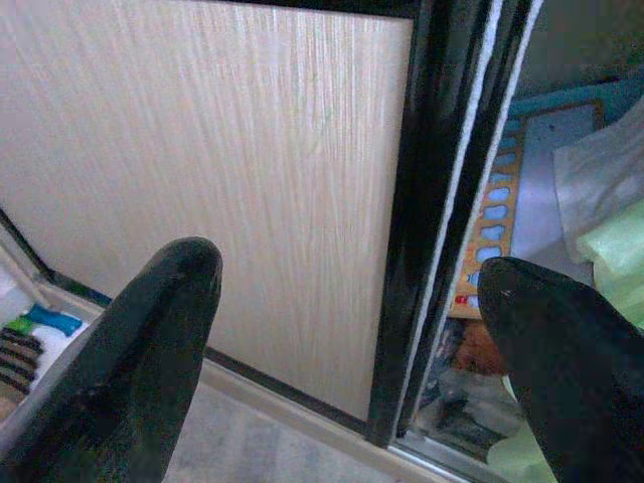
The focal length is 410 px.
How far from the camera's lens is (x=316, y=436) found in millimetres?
692

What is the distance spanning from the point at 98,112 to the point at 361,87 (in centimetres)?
28.9

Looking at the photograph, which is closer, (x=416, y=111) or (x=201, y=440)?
(x=416, y=111)

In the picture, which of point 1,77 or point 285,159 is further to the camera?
point 1,77

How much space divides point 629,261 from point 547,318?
35.8 cm

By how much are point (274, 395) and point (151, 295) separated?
25.72 inches

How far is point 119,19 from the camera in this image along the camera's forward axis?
31.5cm

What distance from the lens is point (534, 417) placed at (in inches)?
3.04

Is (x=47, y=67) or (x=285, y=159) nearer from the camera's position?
(x=285, y=159)

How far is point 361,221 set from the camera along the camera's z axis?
34.0cm

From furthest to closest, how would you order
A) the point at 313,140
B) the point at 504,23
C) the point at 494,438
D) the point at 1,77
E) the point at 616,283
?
the point at 494,438 → the point at 1,77 → the point at 616,283 → the point at 313,140 → the point at 504,23

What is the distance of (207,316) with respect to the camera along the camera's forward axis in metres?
0.093

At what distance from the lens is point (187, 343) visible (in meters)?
0.079

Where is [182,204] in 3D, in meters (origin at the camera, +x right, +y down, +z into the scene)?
(-0.155, -0.040, 0.443)

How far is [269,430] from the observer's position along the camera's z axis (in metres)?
0.728

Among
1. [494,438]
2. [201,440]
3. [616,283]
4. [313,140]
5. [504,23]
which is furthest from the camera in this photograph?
[201,440]

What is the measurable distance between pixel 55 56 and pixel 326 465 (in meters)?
0.677

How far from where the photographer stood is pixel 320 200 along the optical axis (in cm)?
34.6

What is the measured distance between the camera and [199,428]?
0.733 metres

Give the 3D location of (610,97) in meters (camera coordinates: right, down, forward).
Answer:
(0.404, -0.205, 0.574)

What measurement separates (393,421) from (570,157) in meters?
0.429

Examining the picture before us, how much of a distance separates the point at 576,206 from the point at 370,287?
29.5 centimetres

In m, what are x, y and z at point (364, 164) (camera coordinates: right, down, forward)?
(0.029, -0.056, 0.300)
